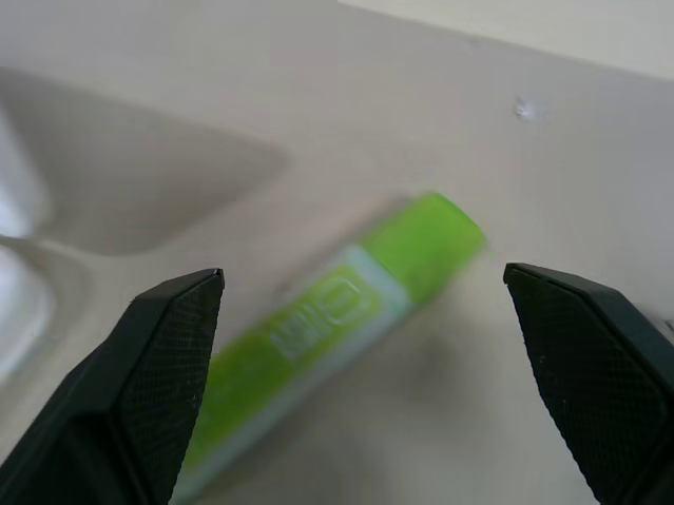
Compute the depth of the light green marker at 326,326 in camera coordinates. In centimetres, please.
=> 12.3 centimetres
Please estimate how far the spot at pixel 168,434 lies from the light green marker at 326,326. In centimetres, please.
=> 6.1 centimetres
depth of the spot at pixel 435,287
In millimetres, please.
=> 139 millimetres
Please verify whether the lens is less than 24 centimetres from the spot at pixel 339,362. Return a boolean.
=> True
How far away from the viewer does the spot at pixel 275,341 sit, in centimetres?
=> 12.0 centimetres
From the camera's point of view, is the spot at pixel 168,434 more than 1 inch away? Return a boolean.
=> True
